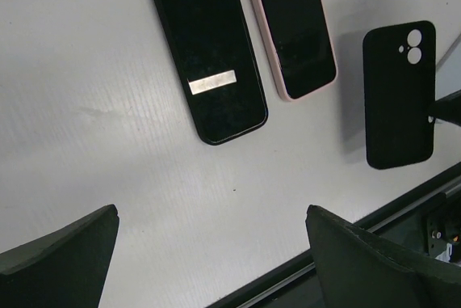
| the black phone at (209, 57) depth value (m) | 0.282 |
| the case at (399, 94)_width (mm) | 76 |
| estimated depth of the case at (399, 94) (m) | 0.336 |
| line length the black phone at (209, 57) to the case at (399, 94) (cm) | 21.0 |
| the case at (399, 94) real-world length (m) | 0.148 |
